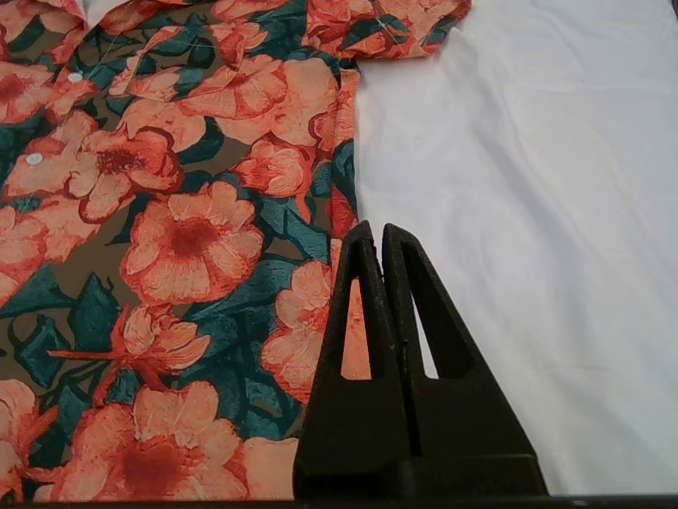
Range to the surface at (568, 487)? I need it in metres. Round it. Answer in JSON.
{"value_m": 0.23}
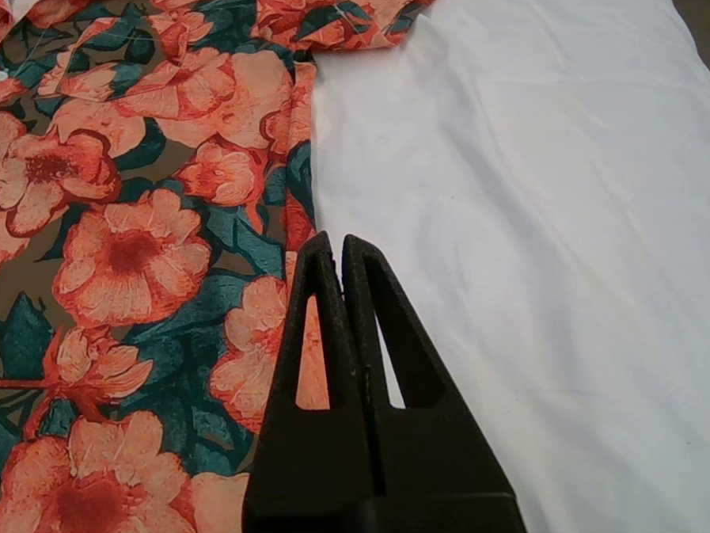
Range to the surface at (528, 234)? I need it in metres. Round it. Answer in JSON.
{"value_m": 0.32}
